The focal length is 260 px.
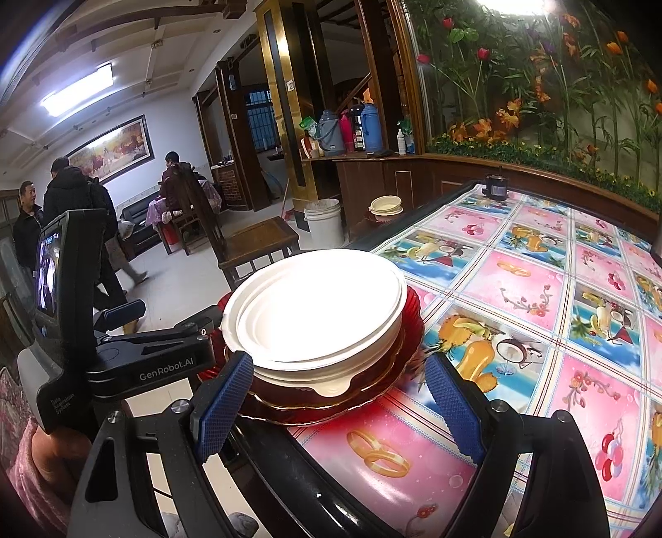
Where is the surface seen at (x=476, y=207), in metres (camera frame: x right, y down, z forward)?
(0.317, -0.176, 0.501)

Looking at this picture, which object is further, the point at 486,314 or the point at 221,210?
the point at 221,210

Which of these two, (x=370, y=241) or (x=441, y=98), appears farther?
(x=441, y=98)

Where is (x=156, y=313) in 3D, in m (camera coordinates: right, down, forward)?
(-1.561, 0.249, 1.781)

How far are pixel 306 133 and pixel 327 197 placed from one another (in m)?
0.626

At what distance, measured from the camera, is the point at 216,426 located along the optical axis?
68mm

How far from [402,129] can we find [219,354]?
5.370 ft

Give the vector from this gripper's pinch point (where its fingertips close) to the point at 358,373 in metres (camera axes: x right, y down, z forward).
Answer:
(0.012, 0.019, 0.023)

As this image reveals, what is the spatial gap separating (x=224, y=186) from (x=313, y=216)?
297.4cm

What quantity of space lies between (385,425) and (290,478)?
0.268ft

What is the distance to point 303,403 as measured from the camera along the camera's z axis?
150 mm

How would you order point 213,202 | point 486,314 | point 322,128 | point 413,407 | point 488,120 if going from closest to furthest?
point 413,407
point 486,314
point 488,120
point 322,128
point 213,202

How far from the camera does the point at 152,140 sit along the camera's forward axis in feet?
10.906

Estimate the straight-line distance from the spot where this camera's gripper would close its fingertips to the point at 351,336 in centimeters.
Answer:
2.2

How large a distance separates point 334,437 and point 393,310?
0.105 meters

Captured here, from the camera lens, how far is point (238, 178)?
357.2cm

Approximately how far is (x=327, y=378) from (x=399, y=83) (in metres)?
1.915

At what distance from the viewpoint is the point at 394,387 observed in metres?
0.197

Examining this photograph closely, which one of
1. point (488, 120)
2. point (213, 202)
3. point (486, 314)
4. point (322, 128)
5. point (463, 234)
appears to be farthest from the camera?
point (213, 202)

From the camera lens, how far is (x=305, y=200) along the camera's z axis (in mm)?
2344

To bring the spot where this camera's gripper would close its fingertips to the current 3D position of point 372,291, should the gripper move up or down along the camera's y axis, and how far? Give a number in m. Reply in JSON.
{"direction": "up", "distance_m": 0.031}

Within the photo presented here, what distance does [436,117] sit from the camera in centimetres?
122.5

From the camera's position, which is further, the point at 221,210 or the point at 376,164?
the point at 221,210

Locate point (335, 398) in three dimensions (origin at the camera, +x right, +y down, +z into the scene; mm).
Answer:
(-1, 71, 147)

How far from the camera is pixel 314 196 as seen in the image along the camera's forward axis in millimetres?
2209

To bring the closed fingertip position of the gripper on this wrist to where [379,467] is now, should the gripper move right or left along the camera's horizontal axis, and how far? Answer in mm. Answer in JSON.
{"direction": "right", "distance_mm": 28}

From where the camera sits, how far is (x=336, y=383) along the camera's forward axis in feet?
0.489
